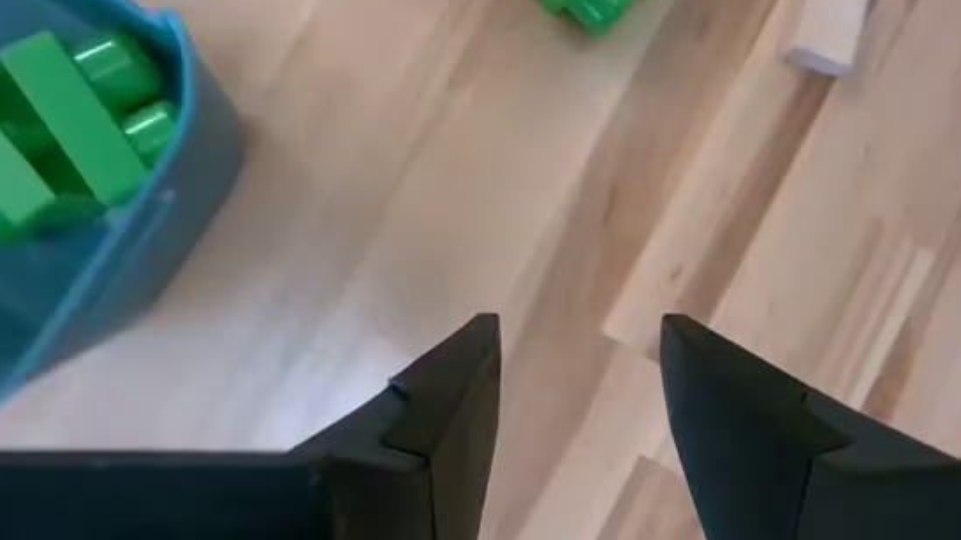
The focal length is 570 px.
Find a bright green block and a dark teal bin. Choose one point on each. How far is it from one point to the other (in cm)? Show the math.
Bright green block: at (37, 64), depth ~ 20.1 cm
Dark teal bin: at (30, 321), depth ~ 22.7 cm
Gap across the image ~ 9.9 cm
Depth gap = 22.7 - 20.1 = 2.6 cm
Distance = sqrt(gap across the image**2 + depth gap**2) = sqrt(9.9**2 + 2.6**2) = 10.2 cm
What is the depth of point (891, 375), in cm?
27.7
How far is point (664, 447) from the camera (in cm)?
26.2
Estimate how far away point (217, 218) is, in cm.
23.8
